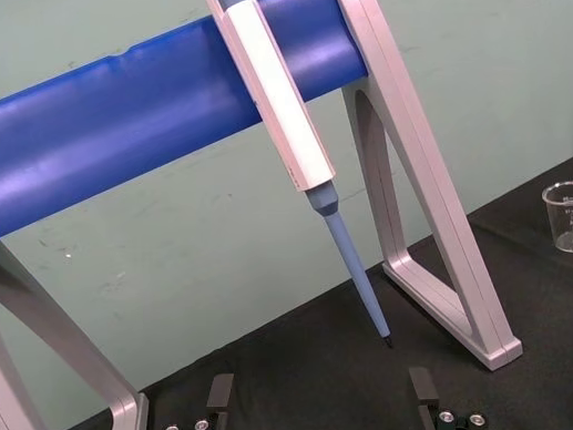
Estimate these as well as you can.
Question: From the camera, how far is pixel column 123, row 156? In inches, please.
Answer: 10.2in

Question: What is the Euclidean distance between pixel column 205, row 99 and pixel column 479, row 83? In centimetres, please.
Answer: 61.6cm

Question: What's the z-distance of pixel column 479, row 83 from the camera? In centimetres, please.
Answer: 72.8cm

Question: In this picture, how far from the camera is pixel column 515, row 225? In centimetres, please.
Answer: 38.0cm

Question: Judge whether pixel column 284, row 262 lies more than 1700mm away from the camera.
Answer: no

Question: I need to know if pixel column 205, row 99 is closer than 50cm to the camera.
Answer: yes

